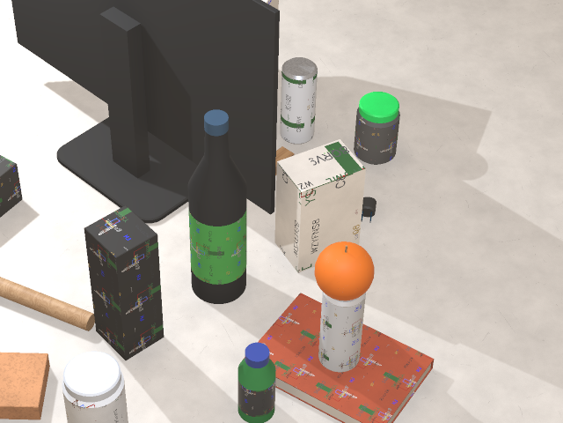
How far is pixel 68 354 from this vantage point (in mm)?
1735

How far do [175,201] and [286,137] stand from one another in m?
0.216

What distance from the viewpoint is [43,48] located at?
2.017 metres

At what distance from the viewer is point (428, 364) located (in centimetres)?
171.0

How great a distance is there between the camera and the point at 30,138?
203.7cm

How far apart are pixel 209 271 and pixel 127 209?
0.552ft

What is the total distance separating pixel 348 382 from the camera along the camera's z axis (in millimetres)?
1686

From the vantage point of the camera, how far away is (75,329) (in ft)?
5.796

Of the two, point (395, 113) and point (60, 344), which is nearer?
point (60, 344)

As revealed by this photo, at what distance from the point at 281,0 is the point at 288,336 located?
0.780 m

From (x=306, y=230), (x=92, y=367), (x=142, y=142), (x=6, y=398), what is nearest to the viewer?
(x=92, y=367)

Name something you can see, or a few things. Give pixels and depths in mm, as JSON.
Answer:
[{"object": "can", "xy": [298, 100], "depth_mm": 1974}, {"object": "monitor", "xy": [163, 91], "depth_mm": 1839}]

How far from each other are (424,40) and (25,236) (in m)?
0.772

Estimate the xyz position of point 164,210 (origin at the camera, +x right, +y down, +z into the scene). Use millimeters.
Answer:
(-169, -2, 1917)

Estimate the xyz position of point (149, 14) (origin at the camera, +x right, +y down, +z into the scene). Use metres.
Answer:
(-0.177, -0.262, 1.765)

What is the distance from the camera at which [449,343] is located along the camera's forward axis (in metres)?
1.764

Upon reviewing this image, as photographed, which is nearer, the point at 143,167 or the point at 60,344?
the point at 60,344

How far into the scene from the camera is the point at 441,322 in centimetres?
179.0
